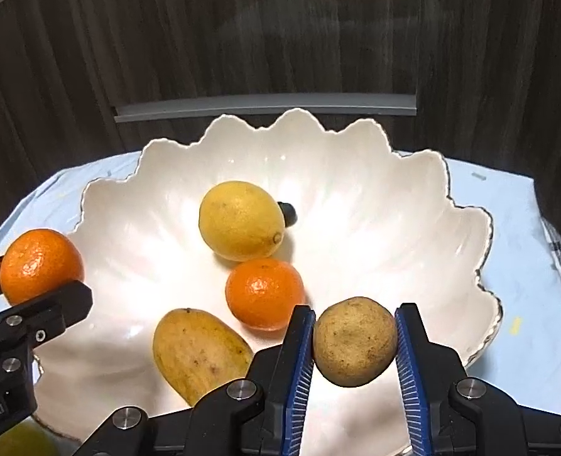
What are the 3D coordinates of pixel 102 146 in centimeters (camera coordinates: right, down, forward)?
(-40.7, -17.5, 79.5)

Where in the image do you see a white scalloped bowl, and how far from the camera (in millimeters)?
(411,208), 241 millimeters

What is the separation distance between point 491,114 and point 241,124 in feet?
1.425

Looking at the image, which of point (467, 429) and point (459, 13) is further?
point (459, 13)

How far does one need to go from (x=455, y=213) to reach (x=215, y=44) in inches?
20.19

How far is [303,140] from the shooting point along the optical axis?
30.2cm

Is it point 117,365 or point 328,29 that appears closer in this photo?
point 117,365

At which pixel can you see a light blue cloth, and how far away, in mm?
(525,284), 215 mm

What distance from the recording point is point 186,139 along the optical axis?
28.31 inches

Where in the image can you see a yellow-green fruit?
[25,454]

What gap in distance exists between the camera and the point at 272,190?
311mm

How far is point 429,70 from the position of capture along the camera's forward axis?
0.513 m

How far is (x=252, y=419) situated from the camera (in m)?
0.072

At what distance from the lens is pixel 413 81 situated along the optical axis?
534 millimetres

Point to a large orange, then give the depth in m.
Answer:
(41, 266), 0.151 m

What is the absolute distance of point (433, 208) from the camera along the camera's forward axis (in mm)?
225

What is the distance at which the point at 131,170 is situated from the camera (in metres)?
0.412

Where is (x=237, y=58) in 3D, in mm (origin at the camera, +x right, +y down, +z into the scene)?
(-78, -271, 584)

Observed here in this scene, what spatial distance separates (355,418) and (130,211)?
0.222 metres

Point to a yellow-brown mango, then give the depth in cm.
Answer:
(200,351), 19.2 cm

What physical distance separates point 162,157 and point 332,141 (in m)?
0.140

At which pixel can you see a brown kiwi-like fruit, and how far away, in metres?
[356, 340], 0.101 metres
